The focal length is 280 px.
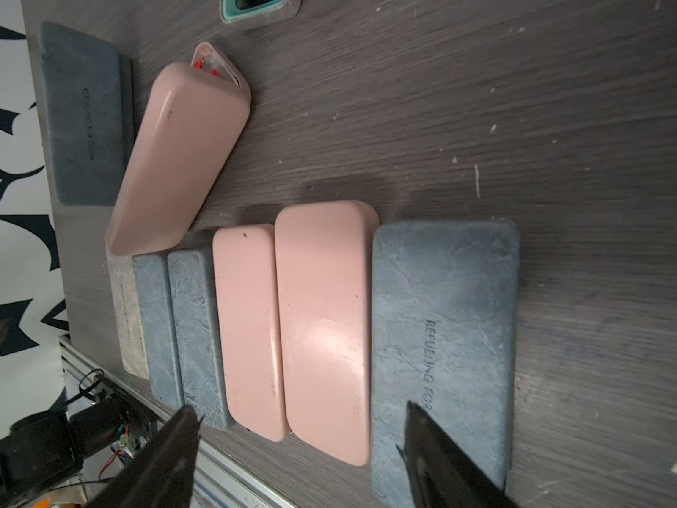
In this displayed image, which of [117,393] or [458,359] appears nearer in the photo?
[458,359]

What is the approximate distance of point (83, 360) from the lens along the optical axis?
0.527 metres

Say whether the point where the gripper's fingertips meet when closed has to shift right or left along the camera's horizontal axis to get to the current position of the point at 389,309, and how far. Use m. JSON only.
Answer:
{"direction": "right", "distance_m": 0.036}

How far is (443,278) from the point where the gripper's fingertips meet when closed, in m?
0.086

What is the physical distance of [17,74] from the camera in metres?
0.478

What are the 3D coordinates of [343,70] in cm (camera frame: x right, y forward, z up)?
(0.2, 19.0, 11.3)

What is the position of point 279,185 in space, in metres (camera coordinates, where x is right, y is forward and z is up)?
(-0.050, 0.230, 0.052)

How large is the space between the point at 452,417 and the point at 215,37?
31.8 centimetres

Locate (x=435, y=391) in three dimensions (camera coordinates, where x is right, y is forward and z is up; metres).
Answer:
(0.049, 0.152, -0.066)

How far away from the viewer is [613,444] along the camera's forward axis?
14.8 centimetres

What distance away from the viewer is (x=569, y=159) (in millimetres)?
143

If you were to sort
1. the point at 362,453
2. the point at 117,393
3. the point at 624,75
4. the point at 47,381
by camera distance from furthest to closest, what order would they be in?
the point at 47,381, the point at 117,393, the point at 362,453, the point at 624,75

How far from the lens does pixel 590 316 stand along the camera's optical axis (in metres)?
0.146

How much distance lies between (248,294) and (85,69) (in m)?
0.271

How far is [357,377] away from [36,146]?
2.472 ft

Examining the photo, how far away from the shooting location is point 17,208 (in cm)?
49.9

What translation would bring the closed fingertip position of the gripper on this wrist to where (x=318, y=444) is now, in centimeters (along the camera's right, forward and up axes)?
(-0.6, 10.9, -7.6)

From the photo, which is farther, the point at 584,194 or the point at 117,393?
the point at 117,393

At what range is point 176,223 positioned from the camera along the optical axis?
0.792 ft

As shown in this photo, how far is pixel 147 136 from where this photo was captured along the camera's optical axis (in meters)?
0.167

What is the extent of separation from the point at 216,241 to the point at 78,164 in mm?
193

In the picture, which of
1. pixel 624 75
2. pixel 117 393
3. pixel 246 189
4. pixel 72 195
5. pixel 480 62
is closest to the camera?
pixel 624 75

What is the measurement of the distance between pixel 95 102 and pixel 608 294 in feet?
1.386

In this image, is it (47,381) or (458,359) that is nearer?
(458,359)

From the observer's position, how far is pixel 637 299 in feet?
0.451

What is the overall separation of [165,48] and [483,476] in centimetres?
39.5

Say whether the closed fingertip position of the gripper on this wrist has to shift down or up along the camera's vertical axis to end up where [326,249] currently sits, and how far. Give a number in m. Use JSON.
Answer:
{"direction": "up", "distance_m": 0.054}
